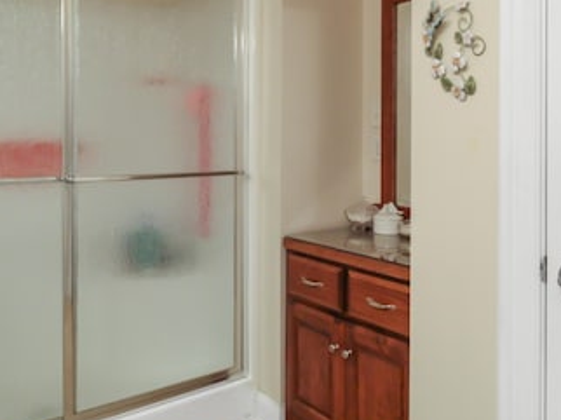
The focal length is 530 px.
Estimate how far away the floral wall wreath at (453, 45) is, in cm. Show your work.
Endpoints: (434, 0), (470, 97)
Real size ≈ 25.9 cm
Size in the image = √((470 - 434)² + (97 - 0)²) = 103 px
Distance from the camera = focal length × real size / size in the image = 530 × 25.9 / 103 = 133.3 cm
